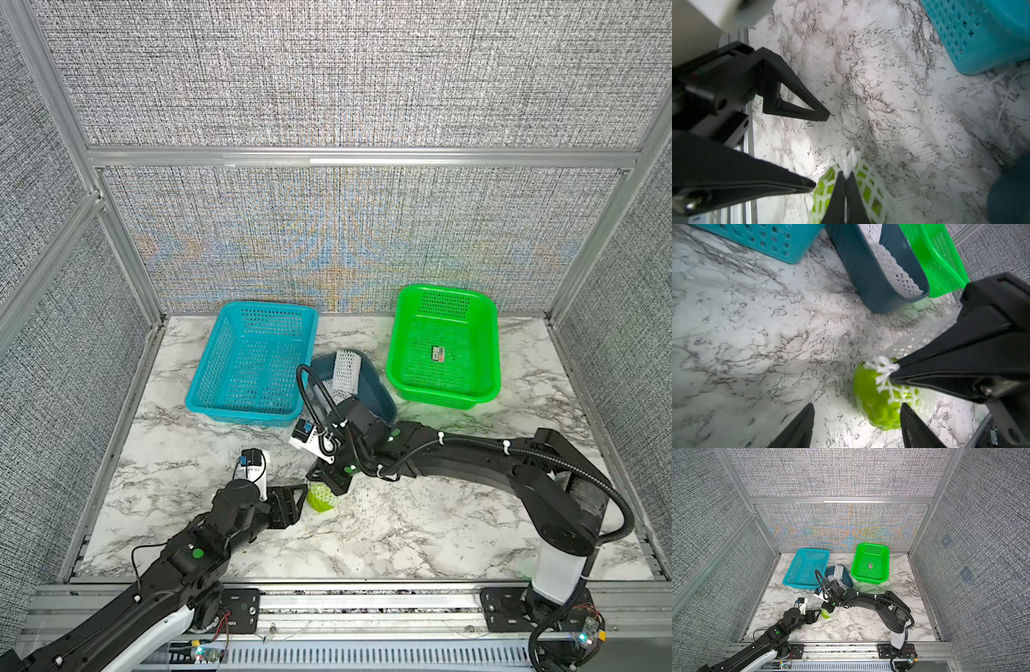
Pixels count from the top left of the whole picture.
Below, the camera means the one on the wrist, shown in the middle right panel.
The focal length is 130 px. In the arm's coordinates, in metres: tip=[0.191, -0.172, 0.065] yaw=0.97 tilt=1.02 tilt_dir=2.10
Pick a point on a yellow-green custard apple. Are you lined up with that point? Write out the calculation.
Yellow-green custard apple: pixel (875, 404)
Going straight down, the gripper lands at: (825, 405)
Error right in the image: about 0.025 m
Error up in the image: about 0.002 m
Image right, in the arm's axes = (cos(yaw), sin(yaw)) = (cos(0.97), sin(0.97)) = (0.565, 0.825)
Image up, in the arm's axes = (-sin(yaw), cos(yaw)) = (-0.825, 0.565)
Move = error right * image right + error up * image up = 0.025 * (0.565, 0.825) + 0.002 * (-0.825, 0.565) = (0.012, 0.022) m
New position = tip + move = (0.191, -0.172) + (0.012, 0.022) = (0.203, -0.150) m
Length of the move = sqrt(0.012^2 + 0.022^2) = 0.025 m
Lined up (within 0.02 m)? 0.025 >= 0.02, so no
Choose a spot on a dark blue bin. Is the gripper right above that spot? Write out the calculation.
Dark blue bin: pixel (865, 272)
Going straight down, the gripper lands at: (825, 405)
Error right in the image: about 0.032 m
Error up in the image: about 0.170 m
Image right, in the arm's axes = (cos(yaw), sin(yaw)) = (cos(0.97), sin(0.97)) = (0.565, 0.825)
Image up, in the arm's axes = (-sin(yaw), cos(yaw)) = (-0.825, 0.565)
Move = error right * image right + error up * image up = 0.032 * (0.565, 0.825) + 0.170 * (-0.825, 0.565) = (-0.122, 0.122) m
New position = tip + move = (0.191, -0.172) + (-0.122, 0.122) = (0.069, -0.050) m
Length of the move = sqrt((-0.122)^2 + 0.122^2) = 0.173 m
Lined up (within 0.02 m)? 0.173 >= 0.02, so no
